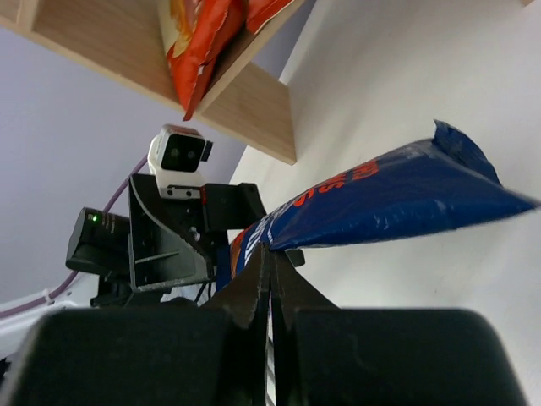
In this photo, of pixel (457, 120) and pixel (292, 59), the more distant one is pixel (292, 59).
From the viewpoint of this photo, pixel (322, 66) is 62.9 centimeters away.
Between pixel (518, 360) and pixel (133, 111), the object deeper in the scene is pixel (133, 111).
Seen from the camera, pixel (242, 107) lies at a depth of 56.5 centimeters.
